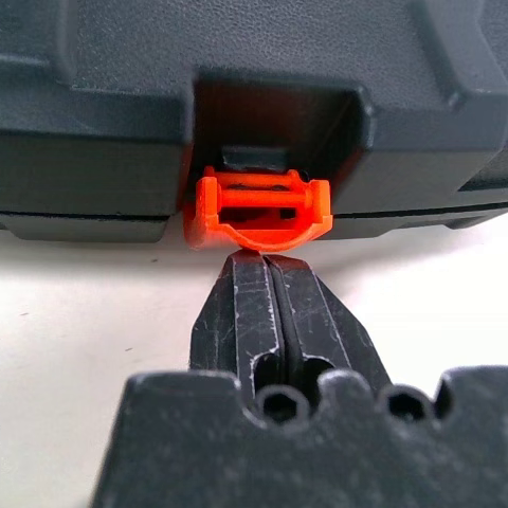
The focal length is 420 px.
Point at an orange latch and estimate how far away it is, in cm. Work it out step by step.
Position in the image: (260, 212)
Opposite edges: (257, 250), (259, 174)
Apparent size = √((259 - 257)² + (250 - 174)²) = 76 px
Real size ≈ 1.5 cm
Depth = focal length × real size / apparent size = 420 × 1.5 / 76 = 8.3 cm
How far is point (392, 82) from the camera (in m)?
0.072
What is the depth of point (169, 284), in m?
0.108
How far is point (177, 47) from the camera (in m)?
0.063
